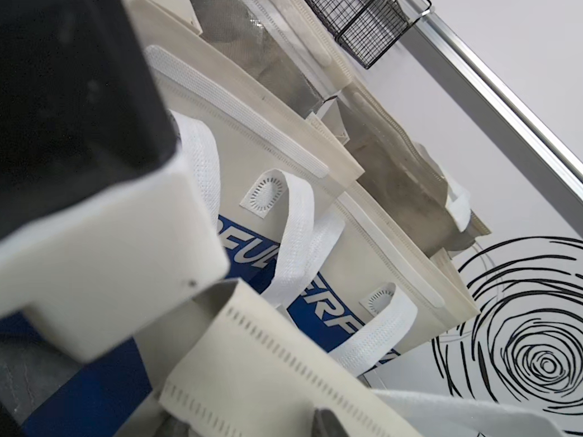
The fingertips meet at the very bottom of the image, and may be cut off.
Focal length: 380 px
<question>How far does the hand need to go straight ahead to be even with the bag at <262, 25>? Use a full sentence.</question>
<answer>Along where the gripper points, the separation between its tips and the bag at <262, 25> is 26.7 centimeters.</answer>
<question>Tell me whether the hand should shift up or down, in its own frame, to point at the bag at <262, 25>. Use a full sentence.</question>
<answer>To aim directly at the bag at <262, 25>, the end effector must shift, in its own frame, up.</answer>
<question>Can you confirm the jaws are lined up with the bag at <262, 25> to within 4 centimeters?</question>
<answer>Nope.</answer>
